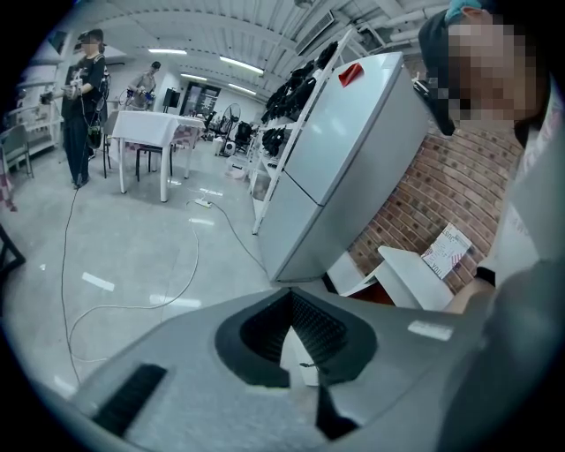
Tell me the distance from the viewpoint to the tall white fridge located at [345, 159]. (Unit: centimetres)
48.8 centimeters
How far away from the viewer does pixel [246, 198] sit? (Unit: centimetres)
179.3 centimeters
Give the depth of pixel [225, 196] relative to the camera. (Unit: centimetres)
160.0 centimeters
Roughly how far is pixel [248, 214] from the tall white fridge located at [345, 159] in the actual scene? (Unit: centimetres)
124.0 centimeters
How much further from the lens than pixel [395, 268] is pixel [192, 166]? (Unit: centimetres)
162.4 centimeters
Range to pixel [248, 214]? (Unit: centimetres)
151.3 centimeters
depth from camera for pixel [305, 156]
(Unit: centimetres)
73.4 centimeters
